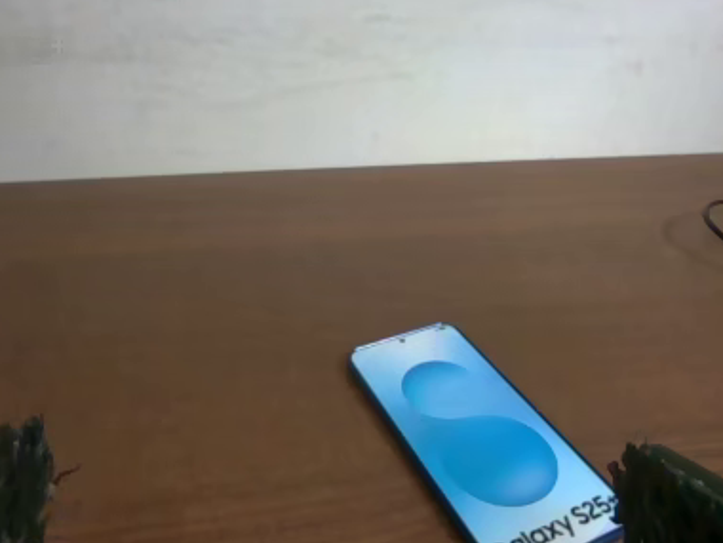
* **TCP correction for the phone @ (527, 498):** 8.4 cm to the right / 15.3 cm down
